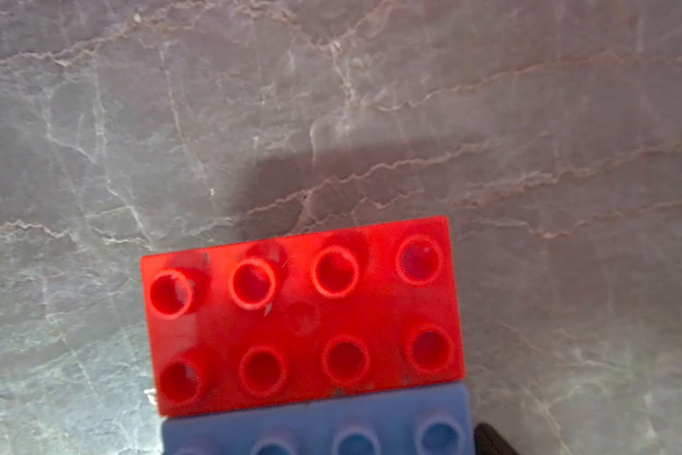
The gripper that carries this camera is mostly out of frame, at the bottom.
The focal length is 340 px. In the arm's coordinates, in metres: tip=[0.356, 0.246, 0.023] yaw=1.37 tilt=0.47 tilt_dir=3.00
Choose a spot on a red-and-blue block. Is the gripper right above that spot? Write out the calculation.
Red-and-blue block: at (302, 315)
Where the gripper would land: (341, 447)
Gap right in the picture ≈ -0.007 m
Gap up in the picture ≈ 0.039 m
Picture right, in the arm's axes = (cos(yaw), sin(yaw)) = (cos(1.37), sin(1.37)) = (0.199, 0.980)
Picture up, in the arm's axes = (-sin(yaw), cos(yaw)) = (-0.980, 0.199)
Move = gap right × picture right + gap up × picture up = -0.007 × (0.199, 0.980) + 0.039 × (-0.980, 0.199) = (-0.040, 0.001) m
New position = tip + move = (0.356, 0.246) + (-0.040, 0.001) = (0.316, 0.247) m
Length of the move = √((-0.040)² + 0.001²) = 0.040 m
Lined up (within 0.02 m)? 0.040 ≥ 0.02, so no
